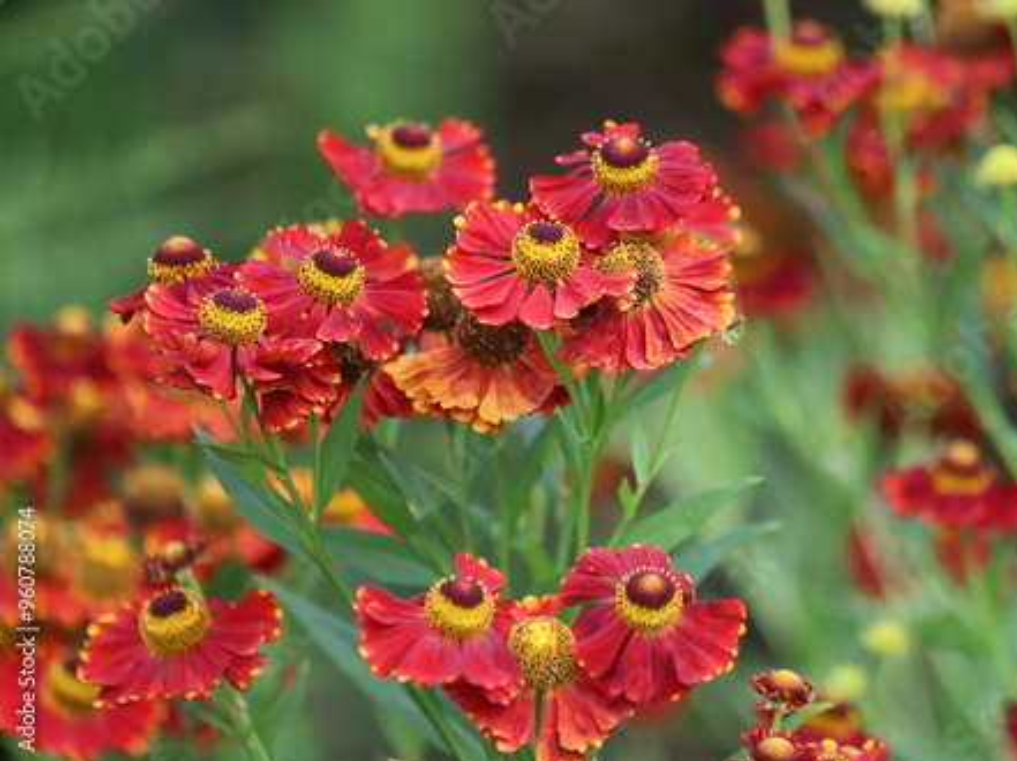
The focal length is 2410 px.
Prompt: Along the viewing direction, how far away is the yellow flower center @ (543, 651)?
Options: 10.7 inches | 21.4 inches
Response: 21.4 inches

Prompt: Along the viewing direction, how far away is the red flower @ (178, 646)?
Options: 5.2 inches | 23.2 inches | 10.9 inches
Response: 23.2 inches

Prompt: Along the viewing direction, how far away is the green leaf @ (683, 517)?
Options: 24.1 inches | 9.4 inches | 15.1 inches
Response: 24.1 inches

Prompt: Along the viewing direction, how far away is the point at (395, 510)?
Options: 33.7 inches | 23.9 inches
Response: 23.9 inches

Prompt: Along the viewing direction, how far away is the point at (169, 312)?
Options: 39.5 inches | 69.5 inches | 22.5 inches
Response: 22.5 inches

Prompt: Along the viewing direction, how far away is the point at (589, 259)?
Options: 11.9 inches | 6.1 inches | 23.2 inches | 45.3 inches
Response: 23.2 inches

